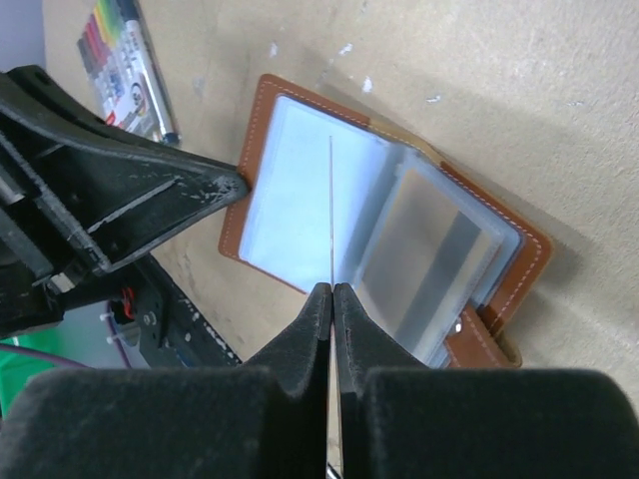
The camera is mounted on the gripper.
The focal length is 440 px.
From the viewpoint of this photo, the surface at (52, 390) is 3 centimetres away.
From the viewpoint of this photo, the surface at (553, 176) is 15 centimetres away.
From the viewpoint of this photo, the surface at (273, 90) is 21 centimetres away.
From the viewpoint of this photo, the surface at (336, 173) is 20 centimetres away.
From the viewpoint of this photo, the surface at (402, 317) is 19 centimetres away.
